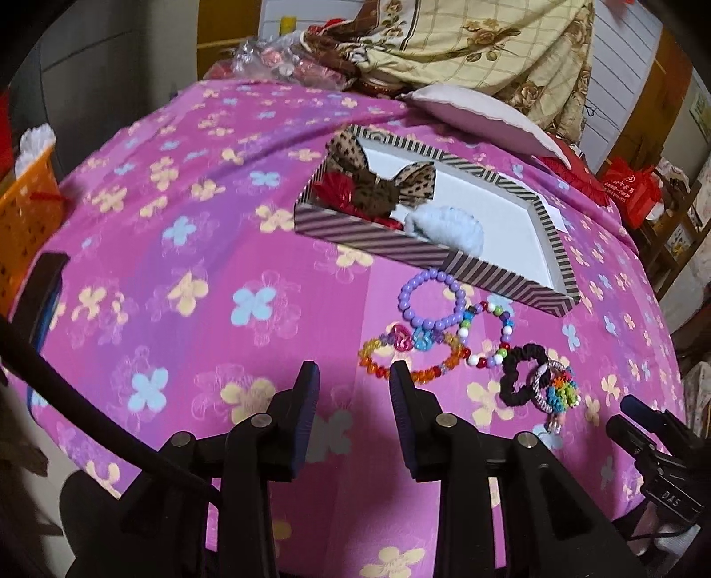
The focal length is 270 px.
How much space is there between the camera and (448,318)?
0.227m

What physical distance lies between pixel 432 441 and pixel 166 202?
338 mm

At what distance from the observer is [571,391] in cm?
20.1

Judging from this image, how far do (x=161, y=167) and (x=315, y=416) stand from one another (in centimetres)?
40.4

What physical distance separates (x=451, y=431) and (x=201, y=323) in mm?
194

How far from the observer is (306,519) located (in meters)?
0.131

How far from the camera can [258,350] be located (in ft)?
0.625

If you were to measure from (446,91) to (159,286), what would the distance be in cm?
61.2

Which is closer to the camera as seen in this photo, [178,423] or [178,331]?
[178,423]

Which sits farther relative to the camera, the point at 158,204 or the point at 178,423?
the point at 158,204

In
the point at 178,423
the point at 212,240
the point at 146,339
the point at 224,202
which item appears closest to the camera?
the point at 178,423

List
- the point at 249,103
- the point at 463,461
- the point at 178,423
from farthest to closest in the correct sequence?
the point at 249,103, the point at 178,423, the point at 463,461

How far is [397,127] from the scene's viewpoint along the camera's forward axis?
480 mm

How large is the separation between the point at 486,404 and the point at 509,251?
0.689 ft

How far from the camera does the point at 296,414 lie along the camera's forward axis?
82 mm

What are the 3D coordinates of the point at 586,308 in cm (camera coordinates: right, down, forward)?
(32.6, 1.4, 28.5)

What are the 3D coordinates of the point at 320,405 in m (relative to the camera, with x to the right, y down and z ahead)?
(-0.024, 0.073, 0.178)

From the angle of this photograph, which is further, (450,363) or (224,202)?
(224,202)

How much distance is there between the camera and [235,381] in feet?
0.573

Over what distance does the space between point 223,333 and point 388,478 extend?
16.0 centimetres

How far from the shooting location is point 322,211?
23.1 cm

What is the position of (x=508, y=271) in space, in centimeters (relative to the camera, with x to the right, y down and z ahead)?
(14.7, -2.6, 23.4)

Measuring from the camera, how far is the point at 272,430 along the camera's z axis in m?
0.072
